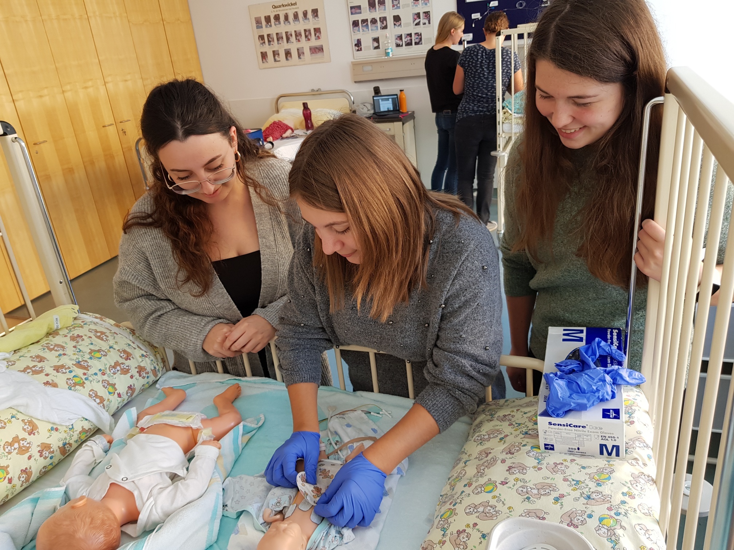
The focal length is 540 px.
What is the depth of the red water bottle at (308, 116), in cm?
511.7
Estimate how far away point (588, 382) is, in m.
0.98
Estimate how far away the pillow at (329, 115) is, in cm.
515.6
